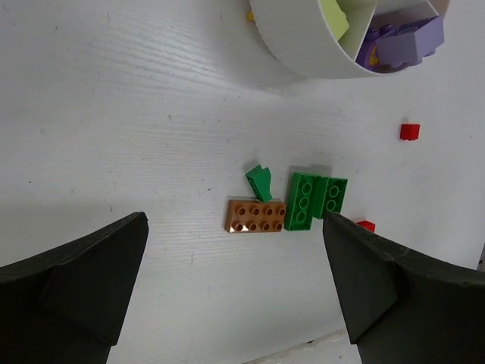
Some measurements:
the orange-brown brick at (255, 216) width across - 0.032 metres
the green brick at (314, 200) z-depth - 0.328 metres
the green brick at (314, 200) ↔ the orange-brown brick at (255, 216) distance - 0.074 metres
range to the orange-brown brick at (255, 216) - 0.298 metres
